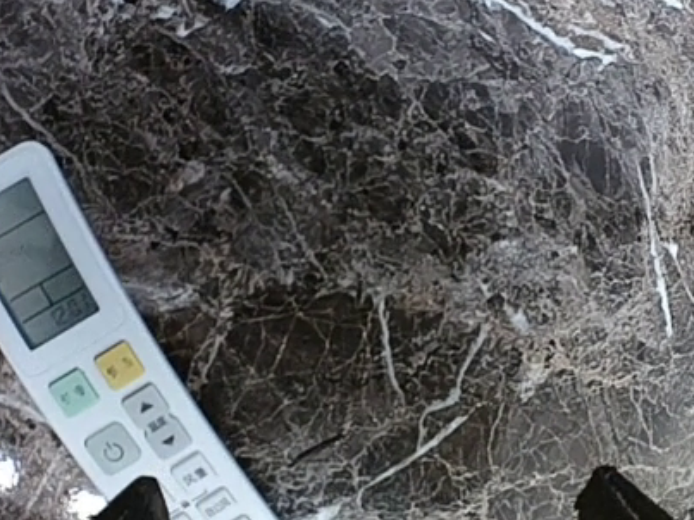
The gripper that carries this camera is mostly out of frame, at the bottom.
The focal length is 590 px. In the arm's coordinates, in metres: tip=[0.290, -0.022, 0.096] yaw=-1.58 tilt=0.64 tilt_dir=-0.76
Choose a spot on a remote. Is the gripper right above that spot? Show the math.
Remote: at (16, 235)
Spot straight below the gripper: (246, 388)
Error right in the picture ≈ -0.062 m
Error up in the picture ≈ 0.047 m
Picture right, in the arm's axes = (cos(yaw), sin(yaw)) = (cos(-1.58), sin(-1.58)) = (-0.009, -1.000)
Picture up, in the arm's axes = (-sin(yaw), cos(yaw)) = (1.000, -0.009)
Move = error right · picture right + error up · picture up = -0.062 · (-0.009, -1.000) + 0.047 · (1.000, -0.009) = (0.048, 0.062) m
New position = tip + move = (0.290, -0.022) + (0.048, 0.062) = (0.338, 0.040) m
Length of the move = √(0.048² + 0.062²) = 0.078 m
Lined up (within 0.02 m)? 0.078 ≥ 0.02, so no
